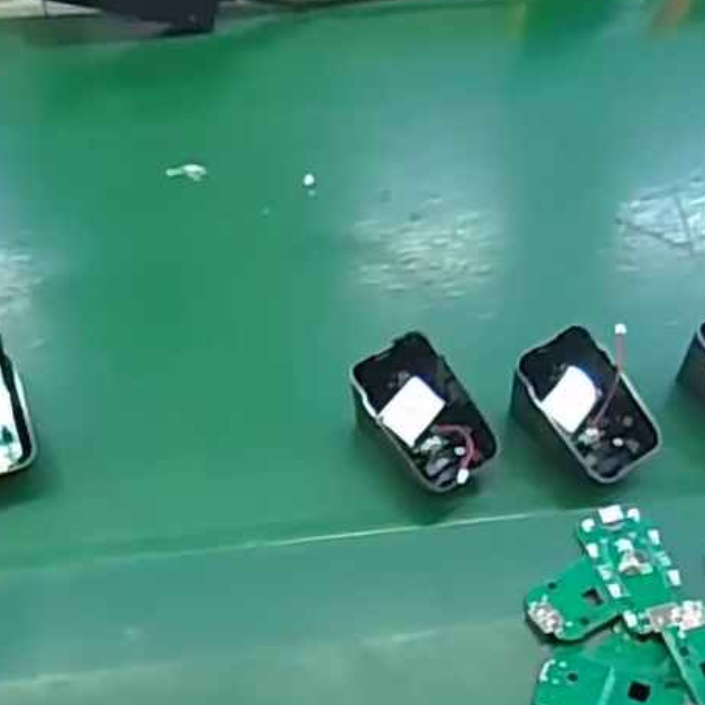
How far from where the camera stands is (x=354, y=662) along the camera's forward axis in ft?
1.22

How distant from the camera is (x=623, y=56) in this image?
775mm

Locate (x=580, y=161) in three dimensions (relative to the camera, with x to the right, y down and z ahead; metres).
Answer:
(0.184, -0.147, 0.821)

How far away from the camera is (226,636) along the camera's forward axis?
1.246 feet

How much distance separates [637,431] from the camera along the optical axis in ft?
1.43

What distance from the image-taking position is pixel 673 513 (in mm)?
428

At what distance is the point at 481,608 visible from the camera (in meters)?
0.40

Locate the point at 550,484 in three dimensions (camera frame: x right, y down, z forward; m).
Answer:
(0.093, 0.063, 0.449)

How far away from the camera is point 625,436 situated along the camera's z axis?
438 mm

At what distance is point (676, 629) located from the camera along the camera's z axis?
0.36m

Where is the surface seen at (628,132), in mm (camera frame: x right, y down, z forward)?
(219, -167, 809)

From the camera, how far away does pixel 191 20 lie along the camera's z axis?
648mm
